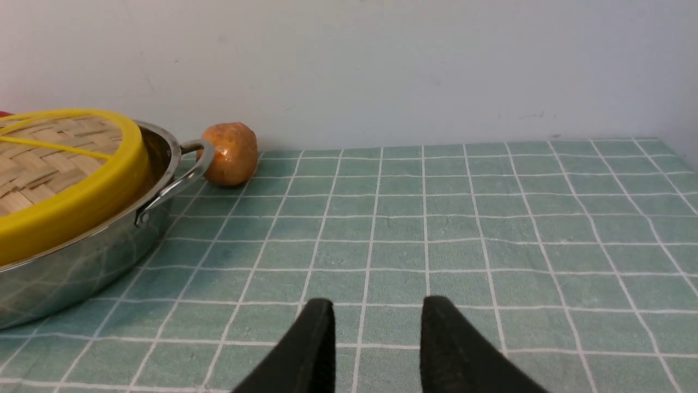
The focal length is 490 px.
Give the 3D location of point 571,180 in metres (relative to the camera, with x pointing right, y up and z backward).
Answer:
(0.204, 0.024, -0.478)

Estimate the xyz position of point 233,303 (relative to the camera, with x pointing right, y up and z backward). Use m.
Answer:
(-0.095, -0.074, -0.374)

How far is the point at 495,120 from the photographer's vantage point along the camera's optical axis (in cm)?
54.9

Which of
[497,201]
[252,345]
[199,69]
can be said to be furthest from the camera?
[199,69]

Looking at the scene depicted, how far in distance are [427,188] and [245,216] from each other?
0.179 meters

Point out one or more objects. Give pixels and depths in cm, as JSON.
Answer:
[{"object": "pot", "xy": [82, 256], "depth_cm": 34.0}]

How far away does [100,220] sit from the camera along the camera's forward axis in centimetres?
36.8

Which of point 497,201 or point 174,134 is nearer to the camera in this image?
point 497,201

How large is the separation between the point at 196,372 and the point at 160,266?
0.131 m

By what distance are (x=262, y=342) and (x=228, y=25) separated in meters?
0.339

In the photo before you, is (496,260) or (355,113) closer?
(496,260)

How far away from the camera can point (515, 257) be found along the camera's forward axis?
388mm

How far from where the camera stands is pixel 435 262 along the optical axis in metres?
0.392

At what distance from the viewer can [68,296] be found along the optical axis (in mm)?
358

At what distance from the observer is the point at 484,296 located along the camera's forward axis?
0.356m

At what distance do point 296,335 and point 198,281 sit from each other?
328 millimetres

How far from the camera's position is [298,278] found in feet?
1.287

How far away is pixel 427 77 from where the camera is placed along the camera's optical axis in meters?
0.528
